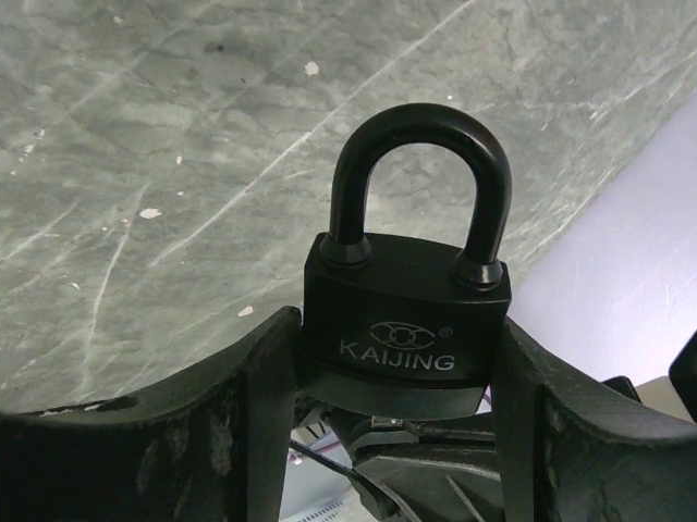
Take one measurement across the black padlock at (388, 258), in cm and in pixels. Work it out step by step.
True size ~ 5.3 cm
Opposite edges: (309, 252), (507, 269)
Size in the image = sqrt((507 - 309)**2 + (269 - 252)**2) = 199 px
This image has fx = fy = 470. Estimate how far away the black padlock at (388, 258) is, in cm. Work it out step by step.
Depth = focal length * true size / size in the image = 470 * 5.3 / 199 = 12.5 cm
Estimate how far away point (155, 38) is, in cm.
15.8
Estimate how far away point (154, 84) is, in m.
0.169
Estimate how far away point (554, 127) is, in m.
0.392
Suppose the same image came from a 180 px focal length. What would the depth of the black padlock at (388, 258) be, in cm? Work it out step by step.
Depth = focal length * true size / size in the image = 180 * 5.3 / 199 = 4.8 cm
